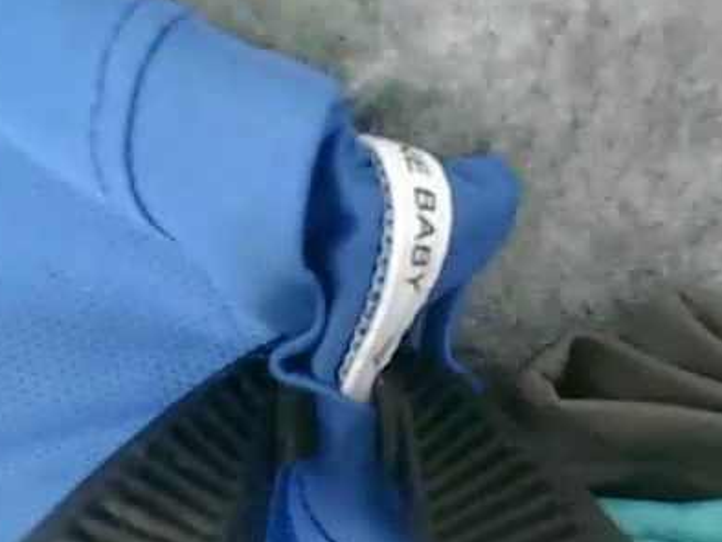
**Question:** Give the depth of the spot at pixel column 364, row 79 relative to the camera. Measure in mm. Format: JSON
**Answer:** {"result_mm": 114}

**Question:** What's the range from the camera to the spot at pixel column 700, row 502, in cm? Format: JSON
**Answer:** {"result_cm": 11.0}

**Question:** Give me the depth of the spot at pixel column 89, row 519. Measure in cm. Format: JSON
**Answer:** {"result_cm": 9.1}

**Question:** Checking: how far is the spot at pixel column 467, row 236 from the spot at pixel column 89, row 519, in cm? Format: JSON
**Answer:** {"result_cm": 5.6}

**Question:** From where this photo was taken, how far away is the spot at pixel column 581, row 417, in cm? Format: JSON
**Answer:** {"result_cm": 10.9}

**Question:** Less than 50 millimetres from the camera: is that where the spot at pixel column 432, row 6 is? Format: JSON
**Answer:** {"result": false}

